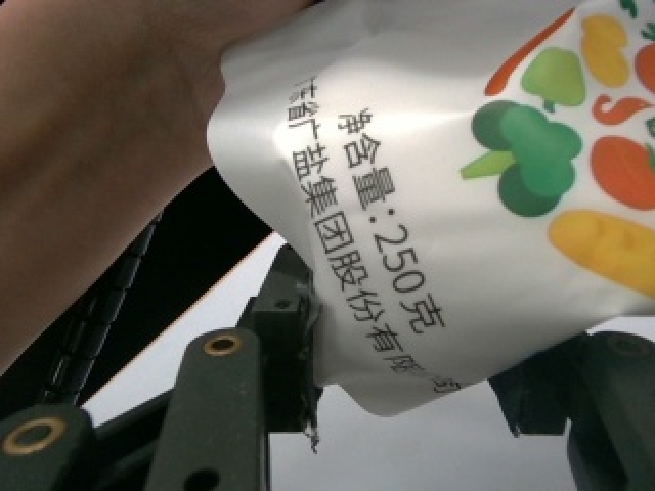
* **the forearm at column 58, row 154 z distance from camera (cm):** 13
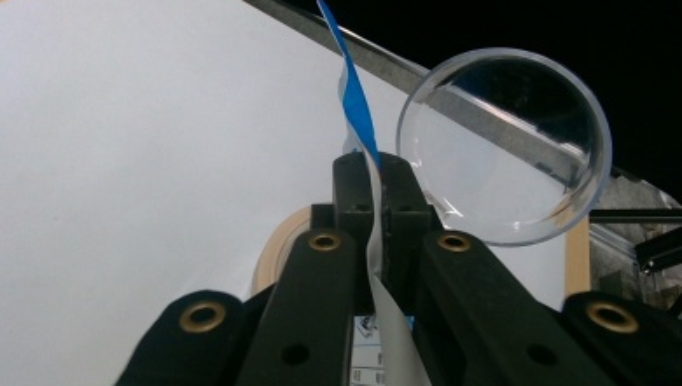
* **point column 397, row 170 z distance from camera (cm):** 12
